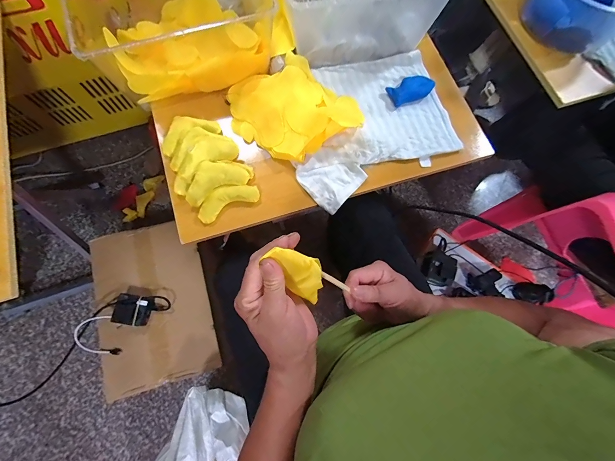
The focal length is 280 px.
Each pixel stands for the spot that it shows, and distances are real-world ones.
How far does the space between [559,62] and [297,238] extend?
0.66 metres

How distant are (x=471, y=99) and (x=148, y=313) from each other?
143.4cm

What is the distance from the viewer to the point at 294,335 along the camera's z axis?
26.1cm

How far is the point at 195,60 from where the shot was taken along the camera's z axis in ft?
1.75

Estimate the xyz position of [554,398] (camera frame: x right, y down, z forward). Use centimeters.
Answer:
(18.0, 12.2, 20.1)

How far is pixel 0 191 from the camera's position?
0.43 meters

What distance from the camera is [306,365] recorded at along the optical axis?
271mm

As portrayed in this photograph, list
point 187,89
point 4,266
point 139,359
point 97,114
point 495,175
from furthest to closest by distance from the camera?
1. point 495,175
2. point 97,114
3. point 139,359
4. point 187,89
5. point 4,266

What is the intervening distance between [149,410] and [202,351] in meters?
0.31

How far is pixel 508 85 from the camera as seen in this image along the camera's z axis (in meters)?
1.04

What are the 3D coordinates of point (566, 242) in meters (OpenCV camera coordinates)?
(0.622, 0.029, 0.666)

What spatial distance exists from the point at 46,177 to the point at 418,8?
1.29 meters

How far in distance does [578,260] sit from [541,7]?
558 mm

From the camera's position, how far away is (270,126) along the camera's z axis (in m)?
0.50

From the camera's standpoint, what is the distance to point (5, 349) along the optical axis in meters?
0.85

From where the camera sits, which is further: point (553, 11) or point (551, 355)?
point (553, 11)

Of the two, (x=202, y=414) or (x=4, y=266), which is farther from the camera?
(x=202, y=414)

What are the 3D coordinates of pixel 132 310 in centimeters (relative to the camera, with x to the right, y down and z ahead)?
(-44.3, 20.2, 70.2)

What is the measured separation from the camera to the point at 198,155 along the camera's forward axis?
44.7 cm

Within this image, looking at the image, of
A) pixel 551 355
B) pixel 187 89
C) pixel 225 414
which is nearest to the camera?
pixel 551 355

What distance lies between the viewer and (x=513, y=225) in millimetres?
779

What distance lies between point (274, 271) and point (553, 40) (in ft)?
2.48

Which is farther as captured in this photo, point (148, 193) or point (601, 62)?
point (148, 193)
